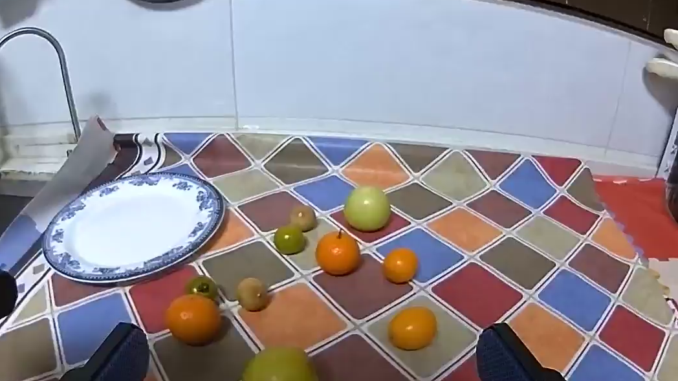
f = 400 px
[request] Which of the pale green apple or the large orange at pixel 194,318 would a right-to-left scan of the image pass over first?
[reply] The pale green apple
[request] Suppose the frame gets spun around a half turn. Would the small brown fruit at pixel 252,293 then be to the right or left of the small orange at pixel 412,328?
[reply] Right
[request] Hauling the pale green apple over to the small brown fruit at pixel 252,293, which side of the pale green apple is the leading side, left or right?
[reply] Left
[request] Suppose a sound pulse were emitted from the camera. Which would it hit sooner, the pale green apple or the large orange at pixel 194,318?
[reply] The large orange
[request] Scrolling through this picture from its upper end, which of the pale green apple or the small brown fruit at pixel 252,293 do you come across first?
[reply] The pale green apple
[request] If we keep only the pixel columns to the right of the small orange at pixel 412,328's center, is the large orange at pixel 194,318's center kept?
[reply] No
